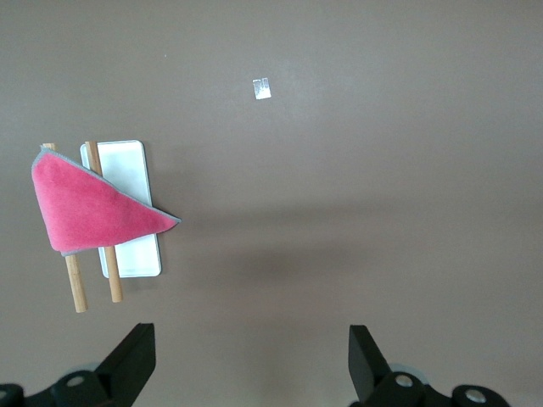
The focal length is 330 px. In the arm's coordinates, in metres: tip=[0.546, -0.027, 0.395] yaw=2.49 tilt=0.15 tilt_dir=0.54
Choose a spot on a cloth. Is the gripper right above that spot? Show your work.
Cloth: pixel (87, 214)
Going straight down, the gripper lands at: (281, 190)
Gap right in the picture ≈ -0.261 m
Gap up in the picture ≈ -0.007 m
Picture right, in the arm's axes = (cos(yaw), sin(yaw)) = (cos(2.49), sin(2.49)) = (-0.795, 0.606)
Picture up, in the arm's axes = (-sin(yaw), cos(yaw)) = (-0.606, -0.795)
Move = gap right × picture right + gap up × picture up = -0.261 × (-0.795, 0.606) + (-0.007) × (-0.606, -0.795) = (0.212, -0.153) m
New position = tip + move = (0.546, -0.027) + (0.212, -0.153) = (0.758, -0.180) m
Length of the move = √(0.212² + (-0.153)²) = 0.261 m
Lined up (within 0.02 m)? 0.261 ≥ 0.02, so no
